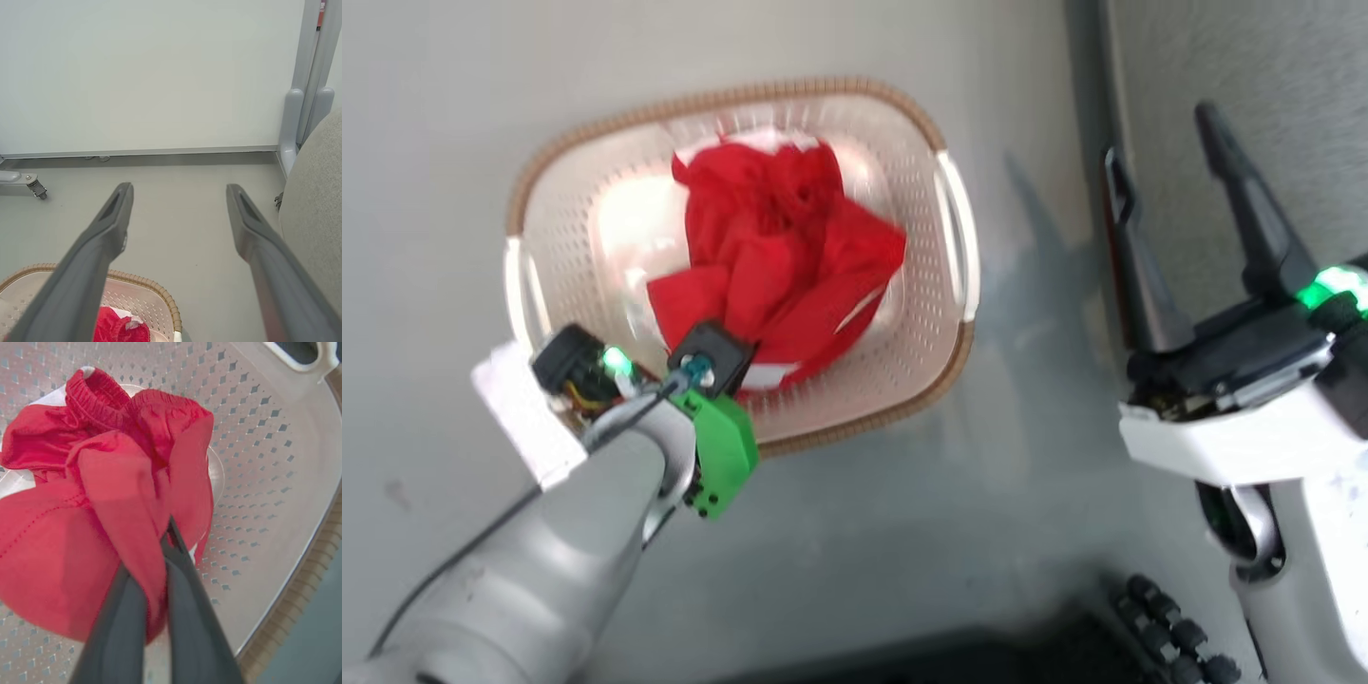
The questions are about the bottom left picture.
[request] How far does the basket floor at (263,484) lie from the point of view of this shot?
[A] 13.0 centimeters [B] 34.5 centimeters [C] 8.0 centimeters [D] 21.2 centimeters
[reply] [D]
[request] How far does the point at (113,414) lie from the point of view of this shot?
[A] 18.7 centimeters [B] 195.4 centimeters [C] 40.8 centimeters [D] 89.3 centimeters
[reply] [A]
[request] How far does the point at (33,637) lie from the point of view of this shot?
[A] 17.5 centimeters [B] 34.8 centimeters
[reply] [A]
